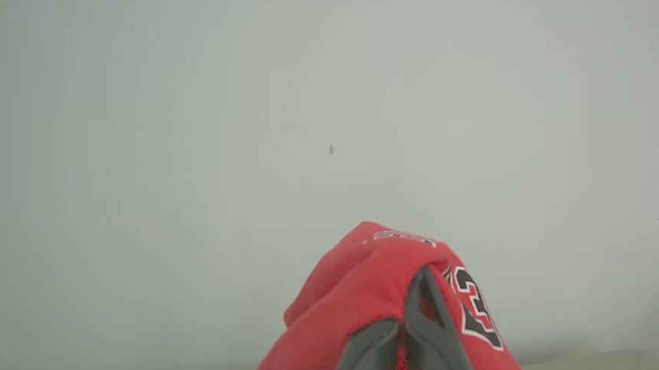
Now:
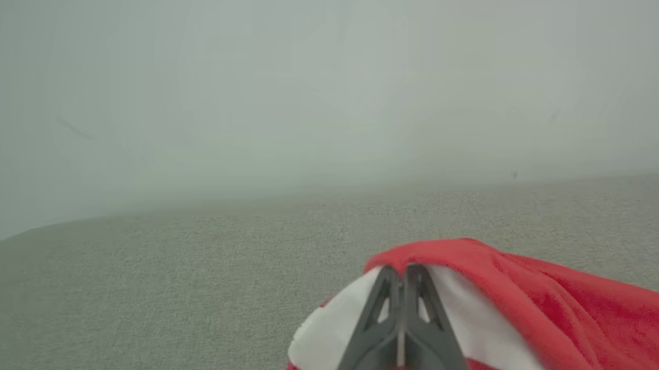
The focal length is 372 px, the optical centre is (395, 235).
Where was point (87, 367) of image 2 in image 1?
out of view
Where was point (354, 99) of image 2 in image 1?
[246, 311]
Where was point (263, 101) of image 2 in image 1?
[149, 315]
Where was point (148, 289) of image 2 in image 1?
out of view
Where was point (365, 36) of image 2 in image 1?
[260, 267]
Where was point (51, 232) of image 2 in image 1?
out of view
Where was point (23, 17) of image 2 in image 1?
out of view
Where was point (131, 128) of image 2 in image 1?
out of view
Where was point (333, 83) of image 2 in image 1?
[226, 300]
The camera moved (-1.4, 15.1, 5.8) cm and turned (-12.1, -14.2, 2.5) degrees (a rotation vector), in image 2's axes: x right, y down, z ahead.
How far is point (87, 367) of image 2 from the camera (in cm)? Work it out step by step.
Same point in image 1: out of view, so can't triangulate
Depth: about 22.1 cm
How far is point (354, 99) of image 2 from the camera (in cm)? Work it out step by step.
Same point in image 1: (246, 311)
Lens distortion: small
Corrected for the turn = (246, 311) rotated by (12.1, 14.2, -2.5) degrees = (349, 233)
Disparity in y = 233 - 99 = 134 px
Pixels from centre = 233 - 235 = -2 px
Depth = (focal length * move down - pixels from centre * move ahead) / disparity = (372 * 15.1 - (-2) * 5.8) / 134 = (5617.2 - (-11.6)) / 134 = 5628.8 / 134 = 42.0 cm
